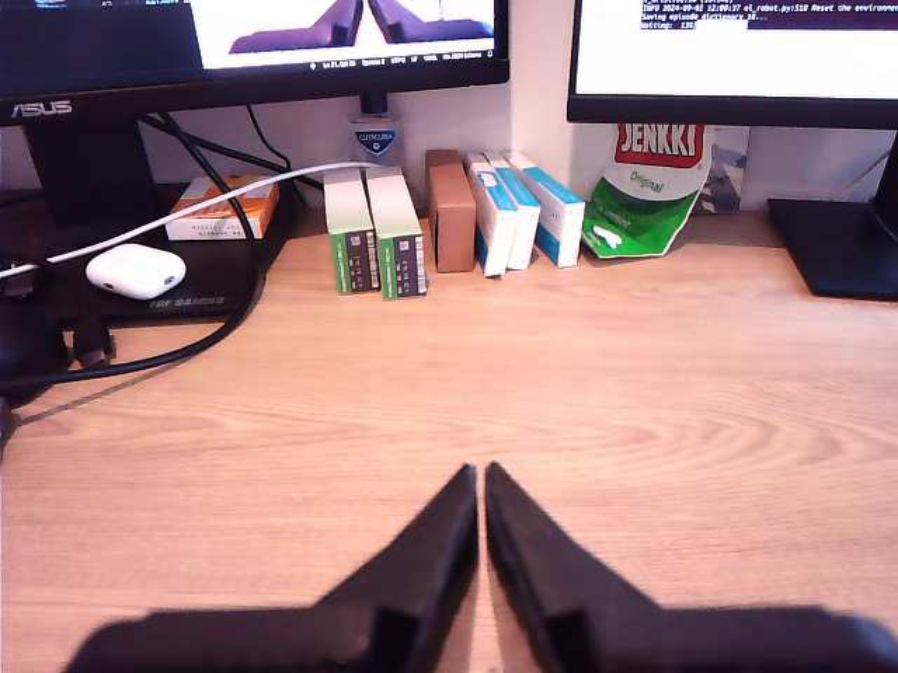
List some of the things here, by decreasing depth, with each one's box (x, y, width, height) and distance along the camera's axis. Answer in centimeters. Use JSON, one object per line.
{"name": "green candy bag", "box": [582, 123, 131, 135], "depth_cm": 54.5}
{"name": "orange and white box", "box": [166, 175, 113, 66], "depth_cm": 50.9}
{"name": "blue and white box", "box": [484, 151, 56, 120], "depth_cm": 49.8}
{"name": "black cable", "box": [139, 115, 184, 76], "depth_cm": 49.6}
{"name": "blue and white box", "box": [505, 151, 80, 117], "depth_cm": 48.8}
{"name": "brown box", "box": [425, 150, 51, 122], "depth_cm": 47.8}
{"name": "blue and white box", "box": [464, 154, 54, 124], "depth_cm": 47.3}
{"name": "green and white box", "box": [366, 167, 62, 132], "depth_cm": 45.8}
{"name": "green and white box", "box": [323, 170, 57, 124], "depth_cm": 44.7}
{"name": "white earbuds case", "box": [86, 244, 101, 56], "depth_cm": 43.5}
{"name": "black computer monitor", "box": [567, 0, 331, 300], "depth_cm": 41.9}
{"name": "black computer monitor", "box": [0, 0, 509, 324], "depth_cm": 40.7}

